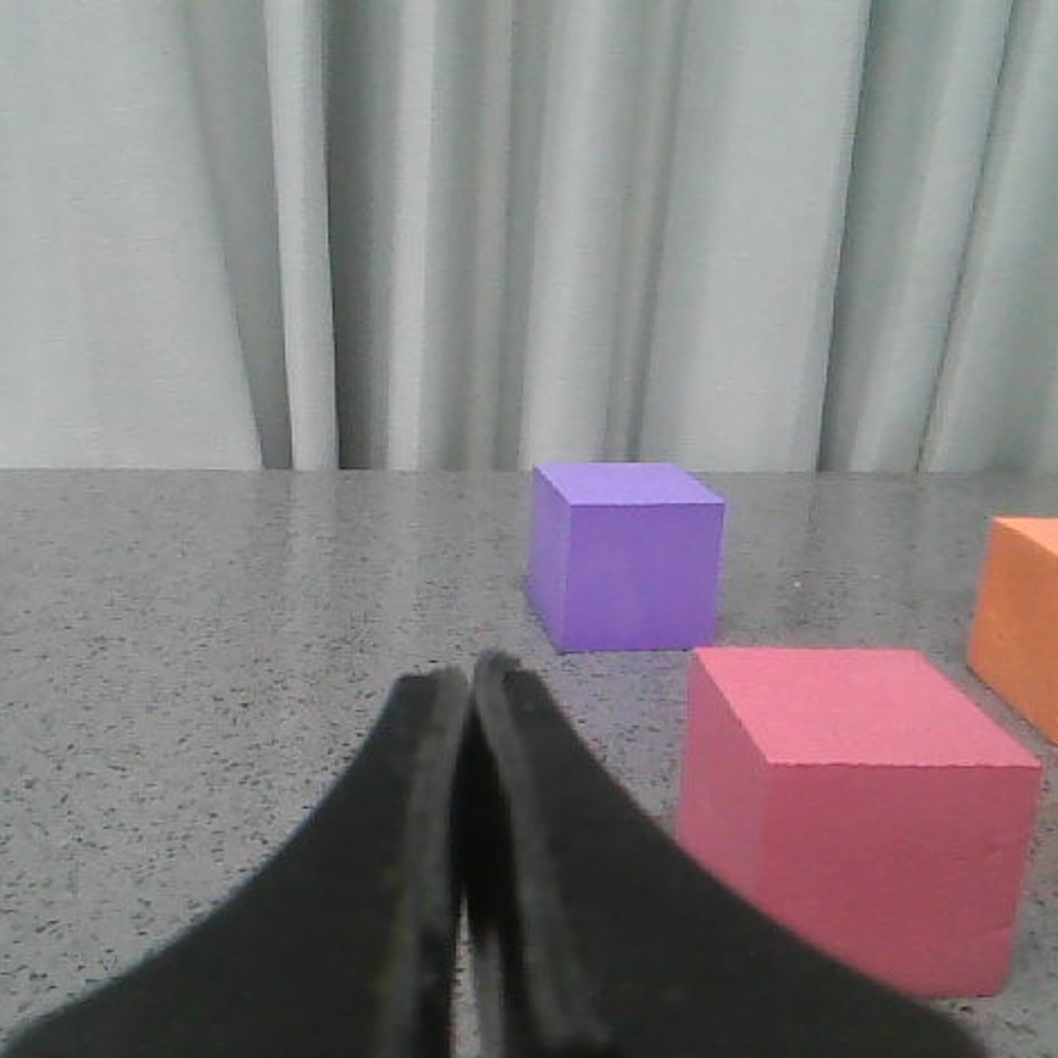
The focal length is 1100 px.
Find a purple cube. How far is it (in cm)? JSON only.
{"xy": [625, 562], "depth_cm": 41.3}
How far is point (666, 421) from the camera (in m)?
0.712
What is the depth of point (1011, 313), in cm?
70.3
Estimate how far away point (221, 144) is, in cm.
62.0
